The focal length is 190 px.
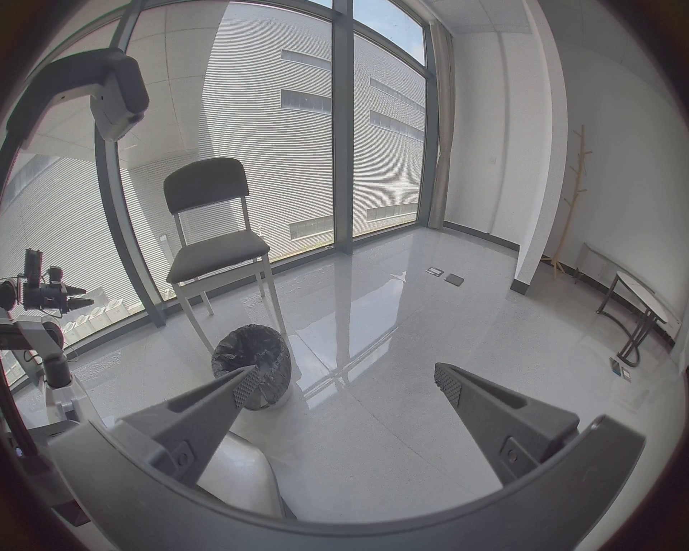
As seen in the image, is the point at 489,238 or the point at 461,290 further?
the point at 489,238

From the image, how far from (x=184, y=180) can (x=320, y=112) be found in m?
1.083

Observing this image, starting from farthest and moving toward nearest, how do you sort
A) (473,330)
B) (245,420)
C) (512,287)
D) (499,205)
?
(499,205), (512,287), (473,330), (245,420)

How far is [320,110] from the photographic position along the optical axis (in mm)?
1098

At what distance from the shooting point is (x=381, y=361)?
72.4cm

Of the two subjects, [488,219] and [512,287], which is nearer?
[512,287]

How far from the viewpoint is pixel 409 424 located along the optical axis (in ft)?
1.624

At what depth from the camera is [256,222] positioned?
1.165 meters

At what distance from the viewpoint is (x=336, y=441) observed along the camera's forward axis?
46.1 cm

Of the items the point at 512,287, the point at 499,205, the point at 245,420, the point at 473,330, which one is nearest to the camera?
the point at 245,420

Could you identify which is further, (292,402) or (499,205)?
(499,205)

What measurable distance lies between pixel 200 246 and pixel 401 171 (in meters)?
2.068

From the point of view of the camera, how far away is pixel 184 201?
0.631 metres

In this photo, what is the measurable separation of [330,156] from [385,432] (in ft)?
5.548

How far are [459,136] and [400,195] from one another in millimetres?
1210

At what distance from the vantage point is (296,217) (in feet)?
4.425

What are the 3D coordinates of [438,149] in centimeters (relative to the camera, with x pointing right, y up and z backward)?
(120.0, 161.0, -193.5)

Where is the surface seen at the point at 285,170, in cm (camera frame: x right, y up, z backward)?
(-41.1, 72.7, -115.1)

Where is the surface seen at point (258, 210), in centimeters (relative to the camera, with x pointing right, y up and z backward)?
(-57.9, 43.7, -114.1)

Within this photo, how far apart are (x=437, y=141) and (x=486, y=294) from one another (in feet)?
6.472

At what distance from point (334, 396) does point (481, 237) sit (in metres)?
2.619

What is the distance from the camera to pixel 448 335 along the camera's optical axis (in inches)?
32.47

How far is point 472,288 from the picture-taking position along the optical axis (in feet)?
3.826
